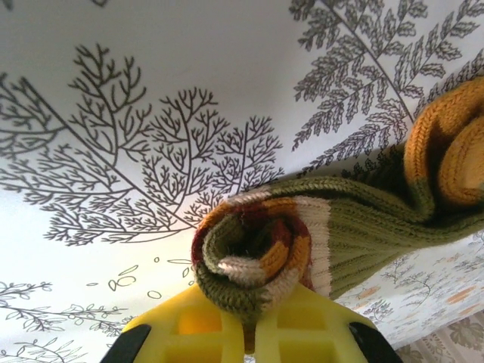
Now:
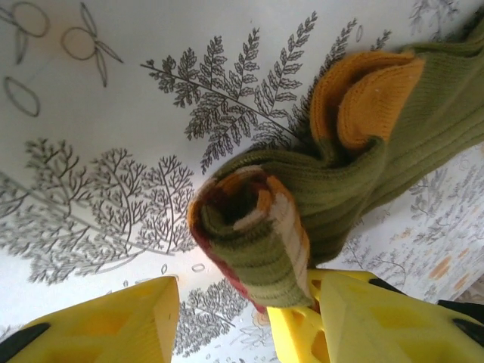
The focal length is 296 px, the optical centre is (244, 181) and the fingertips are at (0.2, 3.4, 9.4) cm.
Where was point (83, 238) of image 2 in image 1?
[122, 200]
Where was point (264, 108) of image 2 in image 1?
[401, 79]
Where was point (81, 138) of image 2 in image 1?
[157, 61]
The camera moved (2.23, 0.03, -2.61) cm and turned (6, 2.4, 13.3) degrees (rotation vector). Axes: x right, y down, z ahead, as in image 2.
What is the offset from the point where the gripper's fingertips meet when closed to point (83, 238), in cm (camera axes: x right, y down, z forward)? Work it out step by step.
Same point in image 1: (122, 200)
Lens distortion: small
Corrected for the turn = (122, 200) rotated by (-6, -2.4, -13.3) degrees = (117, 262)
Shift in x = 117 − 83 = 34 px
Pixels from centre = 117 − 244 = -127 px
Depth = (focal length × move right − pixels from centre × move ahead) ÷ shift = (296 × 2.23 − (-127) × (-2.61)) ÷ 34 = (660.08 − 331.47) ÷ 34 = 328.61 ÷ 34 = 9.7 cm
Right of the camera = (x − centre x) × depth ÷ focal length = (83 − 244) × 9.7 ÷ 296 = -5.3 cm
Down from the camera = (y − centre y) × depth ÷ focal length = (238 − 181) × 9.7 ÷ 296 = 1.9 cm
From the fingertips = (right, down, depth) − fingertips = (-5.3, 1.9, 9.7) − (0.2, 3.4, 9.4) = (-5.5, -1.5, 0.3) cm
Between the fingers? no
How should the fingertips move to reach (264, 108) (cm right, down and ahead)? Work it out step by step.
Same point in image 1: (401, 79)
Lens distortion: small
Corrected for the turn = (401, 79) rotated by (-6, -2.4, -13.3) degrees = (358, 84)
Shift in x = 358 − 264 = 94 px
Pixels from centre = 358 − 244 = 114 px
Depth = (focal length × move right − pixels from centre × move ahead) ÷ shift = (296 × 2.23 − 114 × (-2.61)) ÷ 94 = (660.08 − (-297.54)) ÷ 94 = 957.62 ÷ 94 = 10.2 cm
Right of the camera = (x − centre x) × depth ÷ focal length = (264 − 244) × 10.2 ÷ 296 = 0.7 cm
Down from the camera = (y − centre y) × depth ÷ focal length = (108 − 181) × 10.2 ÷ 296 = -2.5 cm
From the fingertips = (right, down, depth) − fingertips = (0.7, -2.5, 10.2) − (0.2, 3.4, 9.4) = (0.5, -5.9, 0.8) cm
Between the fingers? no
